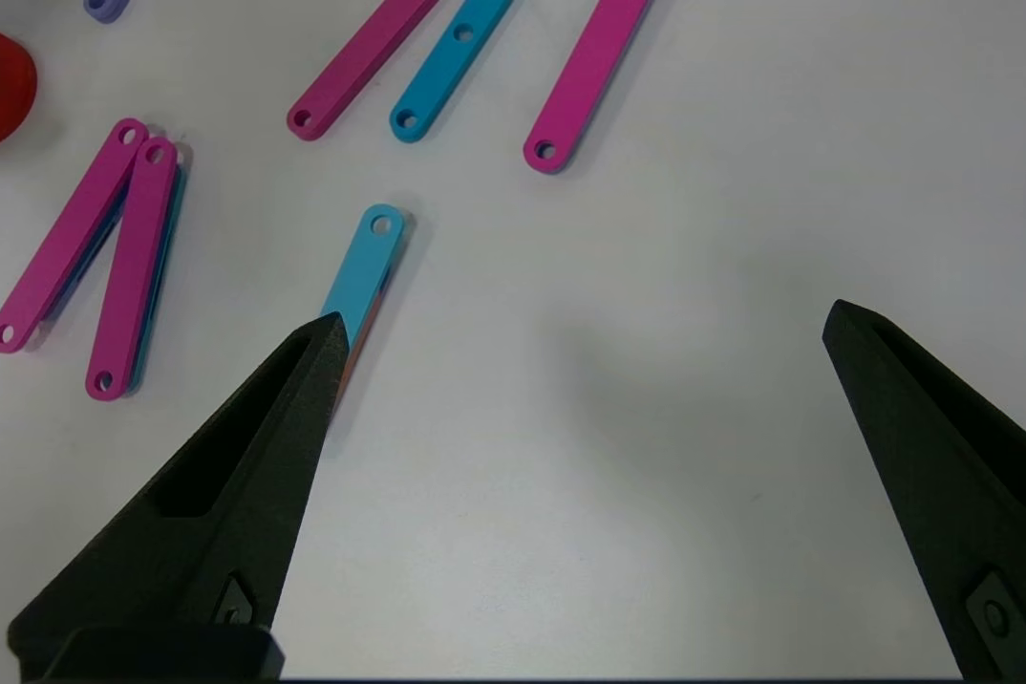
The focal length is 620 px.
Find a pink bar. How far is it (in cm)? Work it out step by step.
Pixel: (566, 137)
Endpoints: (563, 70), (604, 91)
Apparent size = √((604 − 563)² + (91 − 70)²) = 46 px
True size ≈ 2.1 cm
Distance = focal length × true size / apparent size = 620 × 2.1 / 46 = 28.3 cm
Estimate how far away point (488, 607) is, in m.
0.253
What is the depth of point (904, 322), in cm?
25.1
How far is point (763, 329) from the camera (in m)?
0.258
